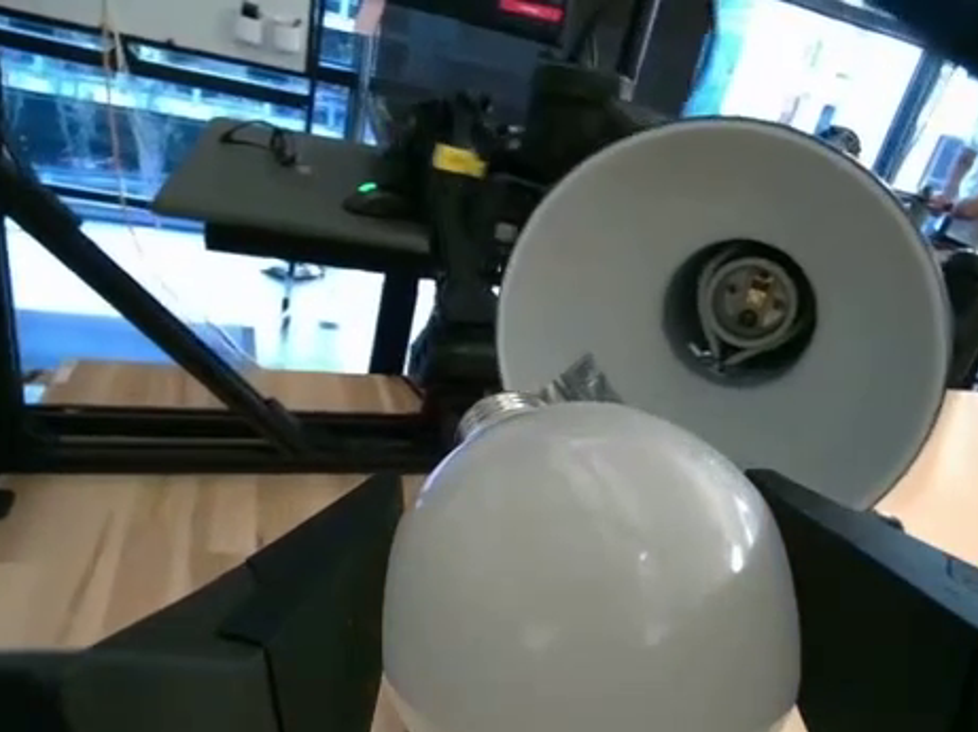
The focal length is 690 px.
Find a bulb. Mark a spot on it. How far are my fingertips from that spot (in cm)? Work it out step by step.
Where the fingertips would meet: at (580, 505), depth ≈ 10.9 cm
Bulb: at (592, 612), depth ≈ 8.0 cm
Ahead = object depth - fingertip depth = 8.0 - 10.9 = -2.9 cm
Right of the fingertips ≈ -0.1 cm
Down from the fingertips ≈ 0.7 cm
Straight-line distance = √(ahead² + right² + down²) = √((-2.9)² + (-0.1)² + 0.7²) = 3.0 cm
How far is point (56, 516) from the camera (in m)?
0.49
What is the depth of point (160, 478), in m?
0.55
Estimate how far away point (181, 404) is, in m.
0.64
